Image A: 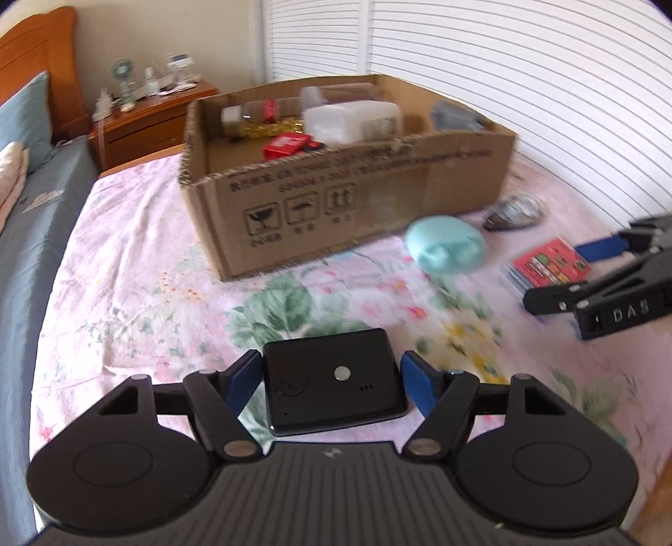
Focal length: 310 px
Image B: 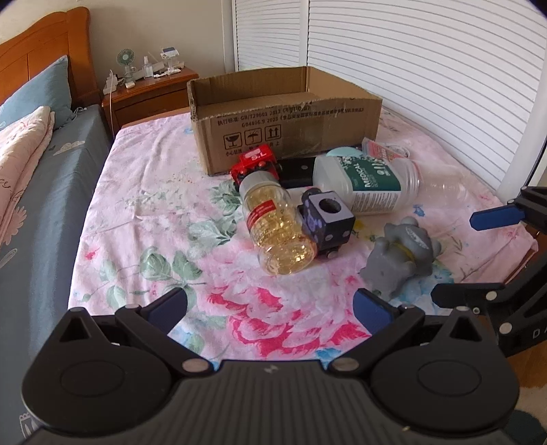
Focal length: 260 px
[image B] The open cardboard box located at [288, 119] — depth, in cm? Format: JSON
{"estimate_cm": 27.7}
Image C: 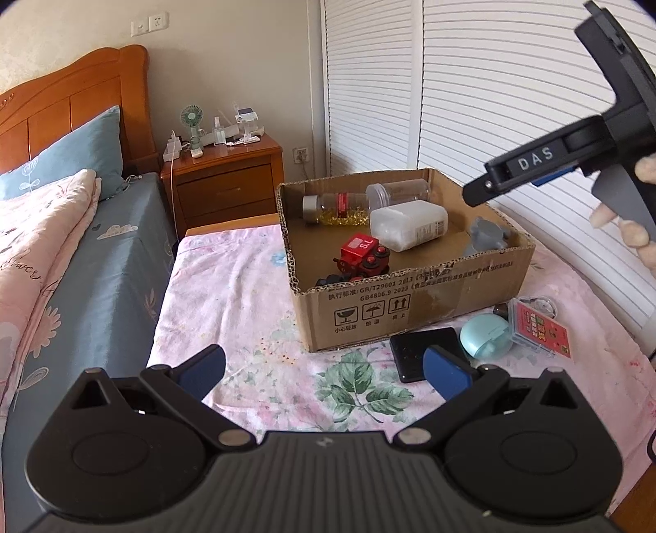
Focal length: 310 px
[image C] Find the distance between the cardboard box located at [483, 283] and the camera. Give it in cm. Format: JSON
{"estimate_cm": 27.0}
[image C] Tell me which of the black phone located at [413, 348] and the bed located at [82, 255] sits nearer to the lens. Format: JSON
{"estimate": "black phone"}
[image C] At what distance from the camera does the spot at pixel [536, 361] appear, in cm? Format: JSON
{"estimate_cm": 24.5}
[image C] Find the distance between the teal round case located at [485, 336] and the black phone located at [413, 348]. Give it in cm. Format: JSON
{"estimate_cm": 6.9}
